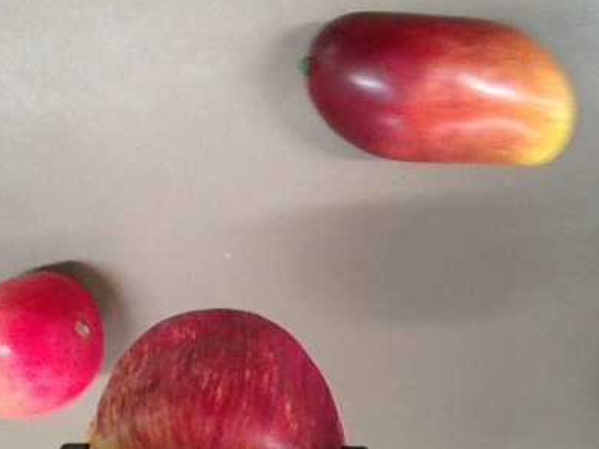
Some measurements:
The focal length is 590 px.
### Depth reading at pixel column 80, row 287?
31.2 cm

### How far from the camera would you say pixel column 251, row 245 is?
32.9 cm

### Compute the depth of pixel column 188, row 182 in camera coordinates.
32.0 cm

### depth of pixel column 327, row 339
34.5 cm

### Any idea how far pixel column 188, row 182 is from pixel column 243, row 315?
16.4 cm

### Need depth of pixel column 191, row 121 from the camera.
31.1 cm

